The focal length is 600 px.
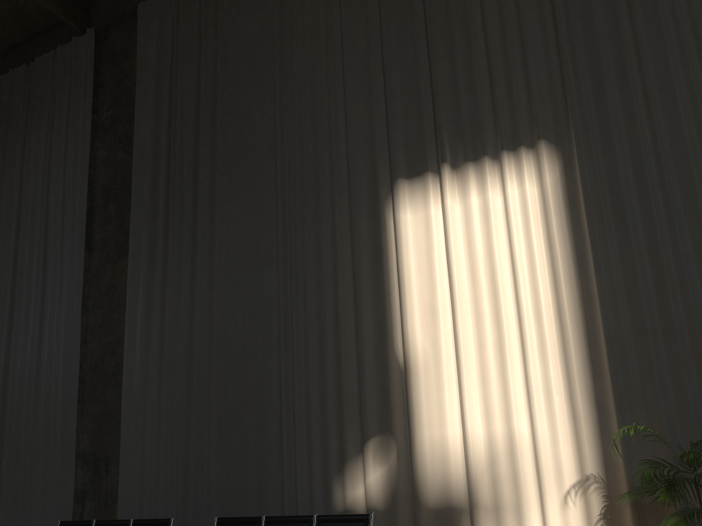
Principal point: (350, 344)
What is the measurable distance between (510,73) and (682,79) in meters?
1.67

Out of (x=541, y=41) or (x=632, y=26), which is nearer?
(x=632, y=26)

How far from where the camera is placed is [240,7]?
8.53 meters

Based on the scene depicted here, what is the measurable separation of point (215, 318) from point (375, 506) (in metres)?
3.22

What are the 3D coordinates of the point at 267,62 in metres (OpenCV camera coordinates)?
(-1.13, -3.80, 8.11)

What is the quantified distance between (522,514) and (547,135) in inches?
150

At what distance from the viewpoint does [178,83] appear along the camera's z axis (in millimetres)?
8849

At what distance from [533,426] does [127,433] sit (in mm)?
5293

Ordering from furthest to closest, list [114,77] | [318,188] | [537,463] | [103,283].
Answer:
1. [114,77]
2. [103,283]
3. [318,188]
4. [537,463]

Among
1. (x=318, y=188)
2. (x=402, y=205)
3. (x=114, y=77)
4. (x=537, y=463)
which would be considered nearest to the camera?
(x=537, y=463)

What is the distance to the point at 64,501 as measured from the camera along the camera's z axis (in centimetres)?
839

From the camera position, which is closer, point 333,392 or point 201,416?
point 333,392

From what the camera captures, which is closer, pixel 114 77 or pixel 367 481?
pixel 367 481

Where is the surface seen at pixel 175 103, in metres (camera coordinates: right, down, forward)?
(-2.56, -3.51, 8.76)

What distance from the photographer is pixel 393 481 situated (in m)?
6.23

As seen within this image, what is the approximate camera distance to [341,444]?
6596 mm

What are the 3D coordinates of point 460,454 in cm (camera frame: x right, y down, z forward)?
(110, 110, 604)

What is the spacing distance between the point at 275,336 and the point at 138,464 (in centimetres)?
255

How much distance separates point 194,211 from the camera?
8.22m

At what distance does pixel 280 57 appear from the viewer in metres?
7.99

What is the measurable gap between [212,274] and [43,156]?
175 inches

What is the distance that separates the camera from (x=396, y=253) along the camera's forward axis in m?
6.80

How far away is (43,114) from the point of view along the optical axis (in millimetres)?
10232
